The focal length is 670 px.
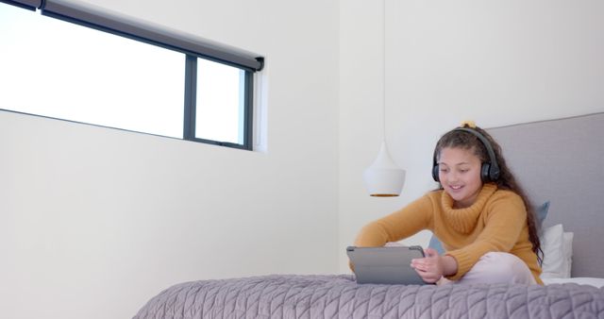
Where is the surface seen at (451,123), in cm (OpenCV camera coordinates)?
(83, -20, 373)

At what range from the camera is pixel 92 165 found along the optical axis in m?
2.99

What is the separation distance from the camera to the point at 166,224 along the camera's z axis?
3.28m

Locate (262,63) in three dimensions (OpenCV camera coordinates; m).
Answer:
(-0.23, -0.56, 3.94)

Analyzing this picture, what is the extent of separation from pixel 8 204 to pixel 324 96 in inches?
82.9

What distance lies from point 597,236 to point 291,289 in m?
1.89

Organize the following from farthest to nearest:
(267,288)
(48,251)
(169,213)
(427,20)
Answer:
(427,20), (169,213), (48,251), (267,288)

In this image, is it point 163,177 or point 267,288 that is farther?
point 163,177

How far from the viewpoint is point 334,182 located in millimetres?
4246

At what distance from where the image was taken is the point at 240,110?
12.9 feet

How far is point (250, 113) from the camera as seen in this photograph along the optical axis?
154 inches

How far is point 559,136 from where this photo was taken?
126 inches

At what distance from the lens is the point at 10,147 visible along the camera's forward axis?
2719 millimetres

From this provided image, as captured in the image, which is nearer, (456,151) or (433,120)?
(456,151)

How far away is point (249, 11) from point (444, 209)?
85.2 inches

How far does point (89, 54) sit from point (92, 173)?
593 mm

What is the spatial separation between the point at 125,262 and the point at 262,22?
1.64m

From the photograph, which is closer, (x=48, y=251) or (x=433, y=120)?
(x=48, y=251)

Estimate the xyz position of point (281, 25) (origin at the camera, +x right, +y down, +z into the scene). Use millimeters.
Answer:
(-122, -810, 4035)

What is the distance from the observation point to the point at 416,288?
59.4 inches

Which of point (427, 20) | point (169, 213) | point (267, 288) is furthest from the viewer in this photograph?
point (427, 20)

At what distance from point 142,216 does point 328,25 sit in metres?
1.87

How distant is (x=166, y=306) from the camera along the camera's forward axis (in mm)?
2004
